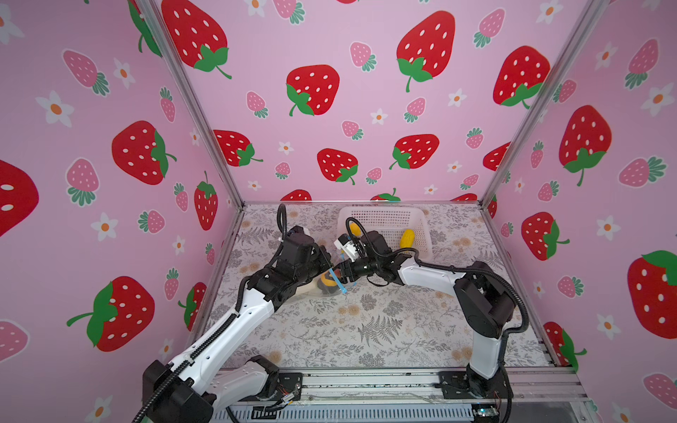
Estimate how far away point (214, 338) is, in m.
0.440
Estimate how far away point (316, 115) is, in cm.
95.3
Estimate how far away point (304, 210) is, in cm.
121.5
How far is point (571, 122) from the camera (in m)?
0.792
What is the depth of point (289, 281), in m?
0.548
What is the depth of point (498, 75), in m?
0.851
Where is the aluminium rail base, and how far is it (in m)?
(534, 395), 0.740 m
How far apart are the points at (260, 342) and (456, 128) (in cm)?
105.0
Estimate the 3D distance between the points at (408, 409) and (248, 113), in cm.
108.6
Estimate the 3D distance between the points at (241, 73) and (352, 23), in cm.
38.5
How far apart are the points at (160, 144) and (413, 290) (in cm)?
94.9
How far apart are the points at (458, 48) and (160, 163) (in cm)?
96.4
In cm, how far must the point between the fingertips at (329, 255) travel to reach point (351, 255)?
7.1
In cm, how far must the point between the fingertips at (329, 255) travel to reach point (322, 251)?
11.2
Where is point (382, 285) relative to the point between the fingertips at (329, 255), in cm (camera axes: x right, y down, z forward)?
16.2, 9.2, 0.8
